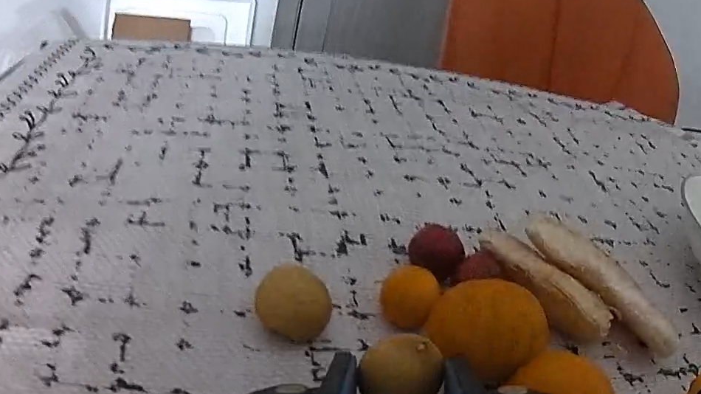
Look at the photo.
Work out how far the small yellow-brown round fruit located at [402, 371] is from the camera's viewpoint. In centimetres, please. about 13.6 cm
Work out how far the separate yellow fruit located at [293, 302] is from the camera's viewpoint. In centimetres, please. about 18.5 cm
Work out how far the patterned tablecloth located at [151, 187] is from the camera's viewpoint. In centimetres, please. about 24.1 cm
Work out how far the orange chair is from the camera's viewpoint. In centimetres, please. about 83.2 cm
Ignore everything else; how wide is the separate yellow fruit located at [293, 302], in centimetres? about 2.8 cm
